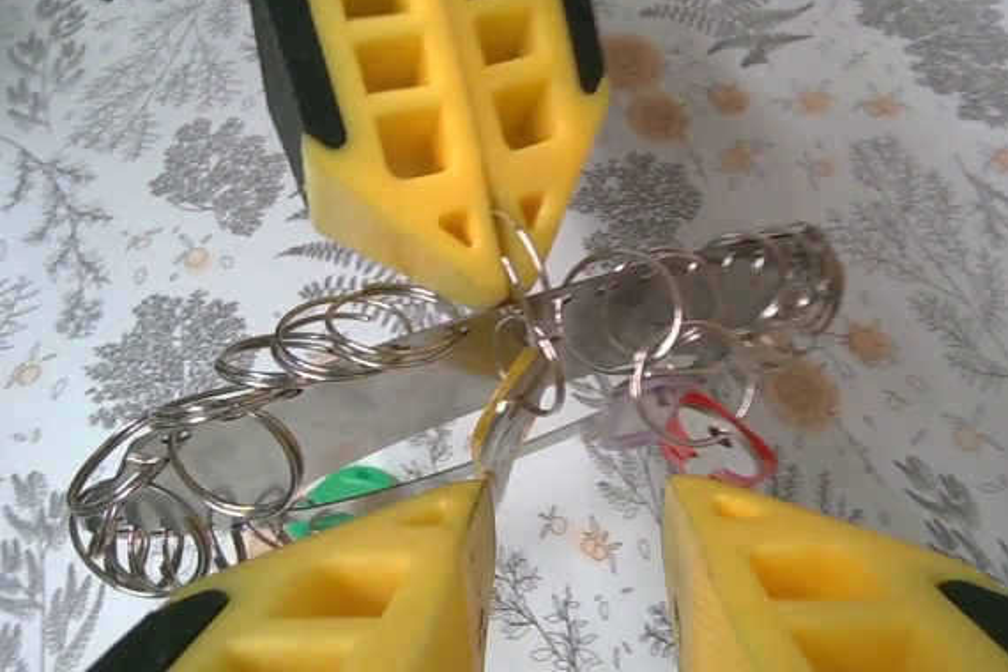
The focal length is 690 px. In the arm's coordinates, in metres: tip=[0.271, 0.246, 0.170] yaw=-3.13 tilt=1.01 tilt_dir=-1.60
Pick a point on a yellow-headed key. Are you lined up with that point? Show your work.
Yellow-headed key: at (503, 416)
Going straight down, the gripper lands at: (548, 616)
Error right in the picture ~ -0.012 m
Error up in the picture ~ 0.022 m
Picture right, in the arm's axes = (cos(yaw), sin(yaw)) = (cos(-3.13), sin(-3.13)) = (-1.000, -0.012)
Picture up, in the arm's axes = (-sin(yaw), cos(yaw)) = (0.012, -1.000)
Move = error right * picture right + error up * picture up = -0.012 * (-1.000, -0.012) + 0.022 * (0.012, -1.000) = (0.012, -0.022) m
Target = tip + move = (0.271, 0.246) + (0.012, -0.022) = (0.283, 0.224) m
Distance to move = sqrt(0.012**2 + (-0.022)**2) = 0.025 m
Lined up (within 0.02 m)? 0.025 >= 0.02, so no
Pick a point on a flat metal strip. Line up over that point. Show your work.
Flat metal strip: at (382, 416)
Going straight down, the gripper lands at: (548, 616)
Error right in the picture ~ -0.036 m
Error up in the picture ~ 0.025 m
Picture right, in the arm's axes = (cos(yaw), sin(yaw)) = (cos(-3.13), sin(-3.13)) = (-1.000, -0.012)
Picture up, in the arm's axes = (-sin(yaw), cos(yaw)) = (0.012, -1.000)
Move = error right * picture right + error up * picture up = -0.036 * (-1.000, -0.012) + 0.025 * (0.012, -1.000) = (0.036, -0.025) m
Target = tip + move = (0.271, 0.246) + (0.036, -0.025) = (0.307, 0.221) m
Distance to move = sqrt(0.036**2 + (-0.025)**2) = 0.044 m
Lined up before moving (within 0.02 m)? 0.044 >= 0.02, so no
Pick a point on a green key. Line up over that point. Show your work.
Green key: at (343, 492)
Going straight down, the gripper lands at: (548, 616)
Error right in the picture ~ -0.071 m
Error up in the picture ~ 0.039 m
Picture right, in the arm's axes = (cos(yaw), sin(yaw)) = (cos(-3.13), sin(-3.13)) = (-1.000, -0.012)
Picture up, in the arm's axes = (-sin(yaw), cos(yaw)) = (0.012, -1.000)
Move = error right * picture right + error up * picture up = -0.071 * (-1.000, -0.012) + 0.039 * (0.012, -1.000) = (0.071, -0.038) m
Target = tip + move = (0.271, 0.246) + (0.071, -0.038) = (0.342, 0.208) m
Distance to move = sqrt(0.071**2 + (-0.038)**2) = 0.081 m
Lined up before moving (within 0.02 m)? 0.081 >= 0.02, so no
